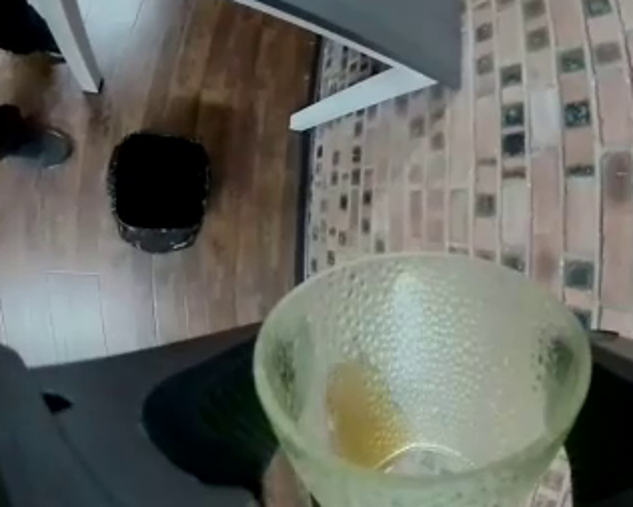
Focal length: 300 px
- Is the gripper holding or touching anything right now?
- Yes, it appears to be holding a pale green, see-through cup with a bumpy texture.
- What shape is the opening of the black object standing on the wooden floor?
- Its opening is roughly square with rounded corners.
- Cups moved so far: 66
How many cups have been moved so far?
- 66 cups
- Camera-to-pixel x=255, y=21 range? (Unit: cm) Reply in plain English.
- That's 99.2 cm.
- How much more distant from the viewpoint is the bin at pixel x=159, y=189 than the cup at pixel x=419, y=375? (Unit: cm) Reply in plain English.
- 72.2 cm, approximately.
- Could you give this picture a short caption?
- Textured cup above a tiled surface
